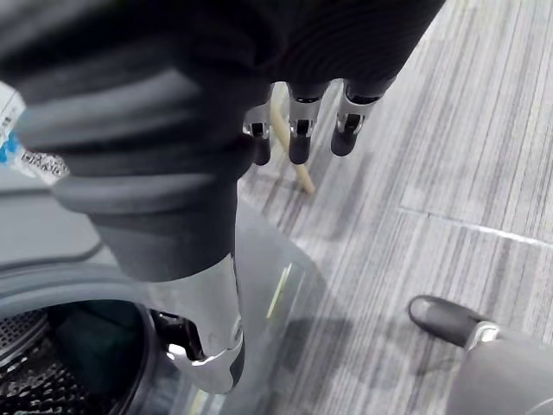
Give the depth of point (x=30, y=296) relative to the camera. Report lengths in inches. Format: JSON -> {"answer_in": 6.3}
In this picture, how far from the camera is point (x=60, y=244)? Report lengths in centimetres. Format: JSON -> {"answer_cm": 16.8}
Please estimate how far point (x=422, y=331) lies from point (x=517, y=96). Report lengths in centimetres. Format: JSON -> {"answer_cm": 56.6}
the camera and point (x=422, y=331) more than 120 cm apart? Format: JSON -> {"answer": false}
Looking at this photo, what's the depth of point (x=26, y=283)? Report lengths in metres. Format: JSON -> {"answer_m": 0.156}
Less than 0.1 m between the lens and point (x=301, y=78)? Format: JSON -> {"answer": true}
